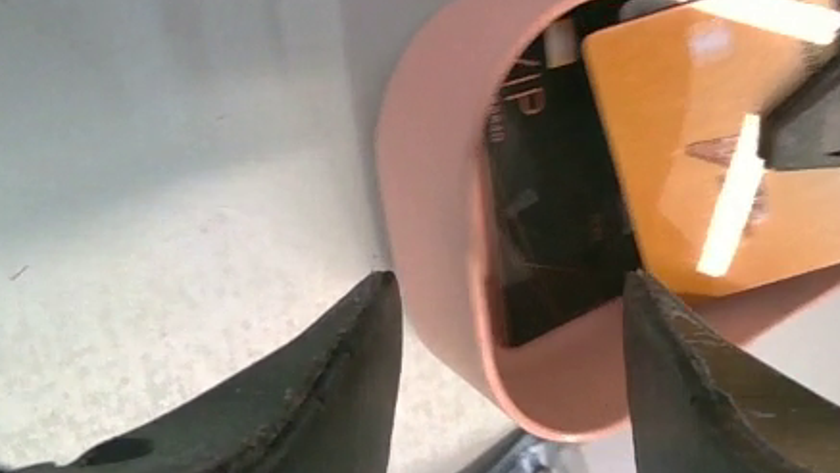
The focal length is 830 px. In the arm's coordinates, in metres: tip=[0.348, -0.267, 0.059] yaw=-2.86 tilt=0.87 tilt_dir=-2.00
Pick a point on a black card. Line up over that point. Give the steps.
Black card: pixel (548, 227)
Spot straight below the gripper: (465, 268)
Offset right in the image ≈ 0.046 m
Offset up in the image ≈ -0.008 m (measured parallel to the ground, though from here the point appears above the landing spot)
Image right, in the arm's axes = (cos(yaw), sin(yaw)) = (cos(-2.86), sin(-2.86)) = (-0.961, -0.278)
Image up, in the arm's axes = (-sin(yaw), cos(yaw)) = (0.278, -0.961)
Move = offset right × image right + offset up × image up = 0.046 × (-0.961, -0.278) + (-0.008) × (0.278, -0.961) = (-0.046, -0.005) m
New position = tip + move = (0.348, -0.267) + (-0.046, -0.005) = (0.302, -0.272) m
Distance to move = √((-0.046)² + (-0.005)²) = 0.046 m
Already lined up (within 0.02 m)? 0.046 ≥ 0.02, so no
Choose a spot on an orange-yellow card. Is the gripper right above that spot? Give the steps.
Orange-yellow card: pixel (702, 152)
Spot straight below the gripper: (465, 268)
Offset right in the image ≈ 0.066 m
Offset up in the image ≈ 0.014 m
Image right, in the arm's axes = (cos(yaw), sin(yaw)) = (cos(-2.86), sin(-2.86)) = (-0.961, -0.278)
Image up, in the arm's axes = (-sin(yaw), cos(yaw)) = (0.278, -0.961)
Move = offset right × image right + offset up × image up = 0.066 × (-0.961, -0.278) + 0.014 × (0.278, -0.961) = (-0.060, -0.032) m
New position = tip + move = (0.348, -0.267) + (-0.060, -0.032) = (0.288, -0.299) m
Distance to move = √((-0.060)² + (-0.032)²) = 0.068 m
Lined up (within 0.02 m)? 0.068 ≥ 0.02, so no
